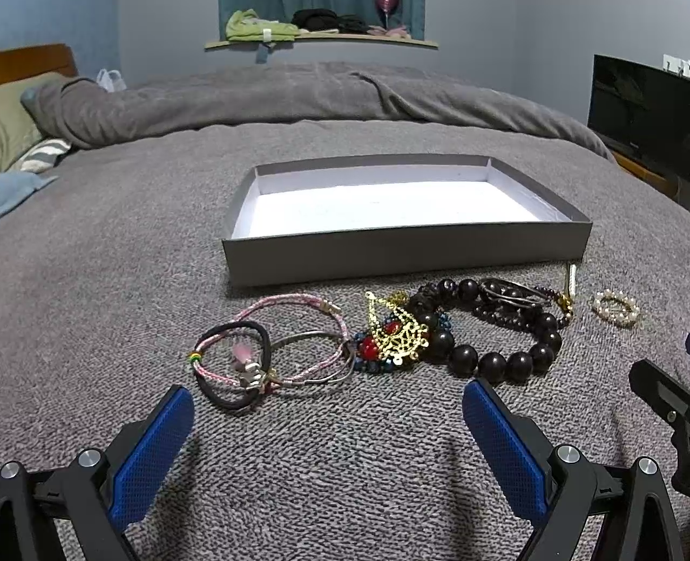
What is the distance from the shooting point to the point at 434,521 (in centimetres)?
9.8

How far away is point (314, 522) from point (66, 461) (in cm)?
11.4

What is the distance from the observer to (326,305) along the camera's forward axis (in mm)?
194

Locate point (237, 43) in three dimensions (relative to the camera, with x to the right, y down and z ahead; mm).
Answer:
(-700, -1621, 1757)

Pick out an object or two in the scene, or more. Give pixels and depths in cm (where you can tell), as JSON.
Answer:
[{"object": "rumpled grey duvet", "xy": [307, 98], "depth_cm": 73.4}, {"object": "gold pendant", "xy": [396, 333], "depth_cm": 15.9}, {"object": "shallow grey box", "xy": [404, 255], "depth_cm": 21.4}, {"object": "pearl ring clip", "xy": [617, 309]}, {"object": "dark bead bracelet", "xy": [496, 352]}]

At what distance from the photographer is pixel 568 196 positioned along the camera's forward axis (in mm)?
380

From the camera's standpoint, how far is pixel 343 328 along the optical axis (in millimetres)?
179

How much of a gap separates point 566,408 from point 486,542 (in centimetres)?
7.8

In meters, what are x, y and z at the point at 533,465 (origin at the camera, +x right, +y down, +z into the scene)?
(0.047, 0.045, 0.063)

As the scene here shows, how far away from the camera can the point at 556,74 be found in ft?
5.212

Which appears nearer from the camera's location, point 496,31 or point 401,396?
point 401,396

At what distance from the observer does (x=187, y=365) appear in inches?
6.03

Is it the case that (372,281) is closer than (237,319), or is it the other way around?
(237,319)

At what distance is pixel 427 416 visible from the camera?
0.431 ft

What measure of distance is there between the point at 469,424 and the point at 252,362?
97 mm

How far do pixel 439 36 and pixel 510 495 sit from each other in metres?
2.676

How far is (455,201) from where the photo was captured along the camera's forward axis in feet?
1.102

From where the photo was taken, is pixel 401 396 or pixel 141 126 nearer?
pixel 401 396
